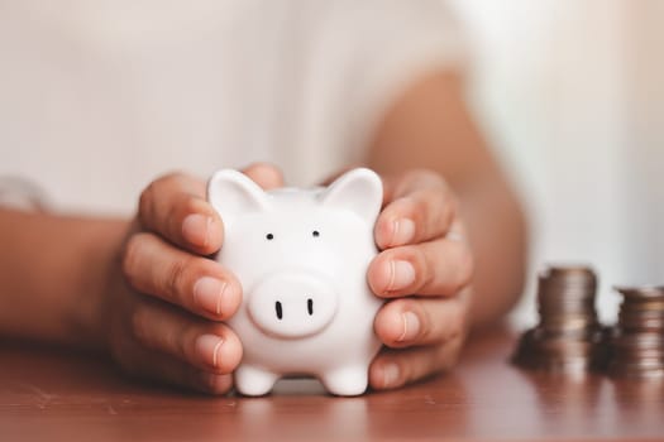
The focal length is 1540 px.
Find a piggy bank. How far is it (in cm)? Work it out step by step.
Pixel: (301, 278)
Endpoints: (291, 190), (332, 392)
Span in pixels = √((332 − 291)² + (392 − 190)²) = 206 px
Physical span ≈ 8.2 cm
Depth = focal length × physical span ÷ span in pixels = 1540 × 8.2 ÷ 206 = 61.3 cm
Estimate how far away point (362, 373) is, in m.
0.63
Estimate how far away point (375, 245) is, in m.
0.62
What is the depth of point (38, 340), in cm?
80.1
